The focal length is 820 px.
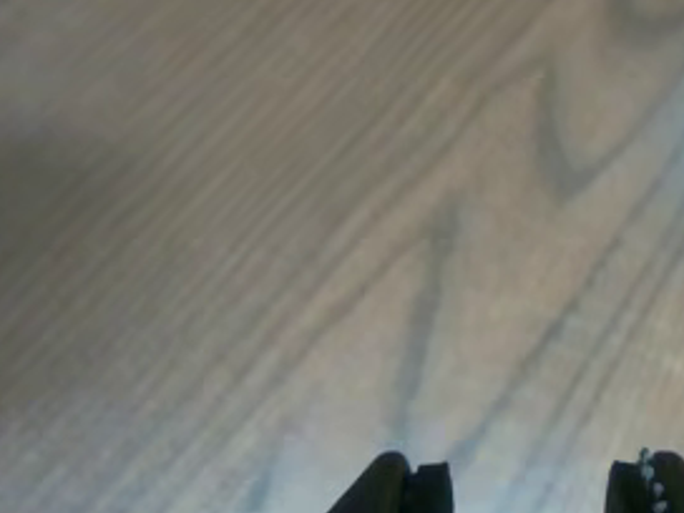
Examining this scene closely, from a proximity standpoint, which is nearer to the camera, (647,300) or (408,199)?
(408,199)

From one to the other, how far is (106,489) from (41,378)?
0.121 ft

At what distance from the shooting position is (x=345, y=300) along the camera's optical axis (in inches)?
11.49

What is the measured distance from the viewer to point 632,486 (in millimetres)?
88

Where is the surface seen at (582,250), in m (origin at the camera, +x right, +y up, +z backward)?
(0.099, 0.002, -0.327)

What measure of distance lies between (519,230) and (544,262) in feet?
0.06

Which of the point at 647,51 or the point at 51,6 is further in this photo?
the point at 647,51

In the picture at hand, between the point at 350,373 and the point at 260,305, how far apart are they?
0.124 ft

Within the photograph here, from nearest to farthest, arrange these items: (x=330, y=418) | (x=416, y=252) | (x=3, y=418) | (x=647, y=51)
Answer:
(x=3, y=418) → (x=330, y=418) → (x=416, y=252) → (x=647, y=51)

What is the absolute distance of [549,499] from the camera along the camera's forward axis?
29.6 cm

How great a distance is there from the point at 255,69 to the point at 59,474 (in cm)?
14.4

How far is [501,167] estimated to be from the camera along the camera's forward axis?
1.063ft

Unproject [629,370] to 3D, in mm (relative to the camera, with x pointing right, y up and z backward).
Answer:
(116, -47, -319)

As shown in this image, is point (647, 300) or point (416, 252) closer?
point (416, 252)

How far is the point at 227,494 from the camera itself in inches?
10.48

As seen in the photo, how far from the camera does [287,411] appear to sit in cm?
27.7

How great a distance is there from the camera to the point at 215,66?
0.982ft

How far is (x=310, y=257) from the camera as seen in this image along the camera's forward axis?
0.29 m

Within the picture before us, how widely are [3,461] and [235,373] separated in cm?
6.5

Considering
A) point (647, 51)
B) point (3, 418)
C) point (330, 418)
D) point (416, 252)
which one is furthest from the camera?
point (647, 51)

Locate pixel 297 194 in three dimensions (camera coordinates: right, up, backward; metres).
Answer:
(-0.014, 0.022, -0.296)

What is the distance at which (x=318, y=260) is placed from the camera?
0.959 feet

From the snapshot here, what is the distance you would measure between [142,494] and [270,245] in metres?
0.09
